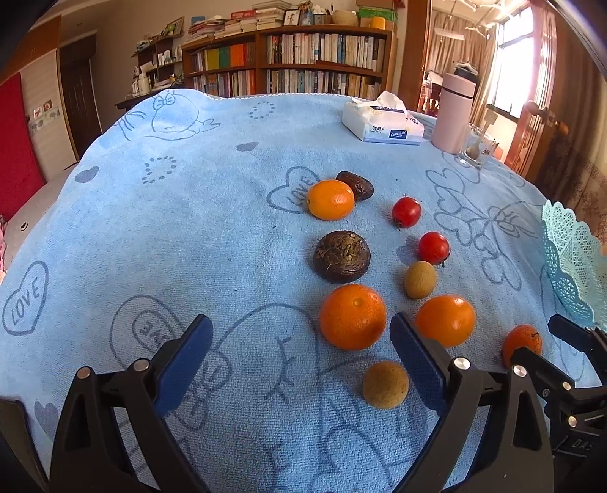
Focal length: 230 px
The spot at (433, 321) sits 11.6 cm from the camera.
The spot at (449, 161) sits 32.0 cm from the camera.
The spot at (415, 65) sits 90.3 cm from the camera.
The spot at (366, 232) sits 19.8 cm from the camera.
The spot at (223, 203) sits 21.3 cm from the camera.
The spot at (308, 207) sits 20.3 cm from the camera.
